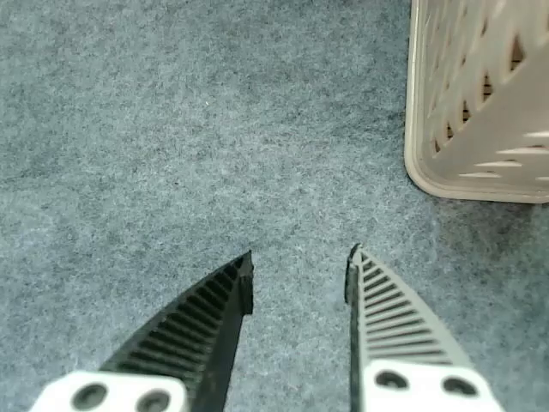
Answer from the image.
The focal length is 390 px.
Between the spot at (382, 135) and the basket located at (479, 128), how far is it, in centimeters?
Around 7.6 centimeters.
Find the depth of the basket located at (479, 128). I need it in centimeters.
About 10.8 centimeters.
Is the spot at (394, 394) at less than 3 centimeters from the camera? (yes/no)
No.
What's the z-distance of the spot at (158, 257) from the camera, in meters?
Somewhere near 0.186 meters.
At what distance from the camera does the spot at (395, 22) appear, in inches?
The spot at (395, 22) sits about 7.5 inches away.
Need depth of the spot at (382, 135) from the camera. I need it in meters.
0.183 meters, roughly.
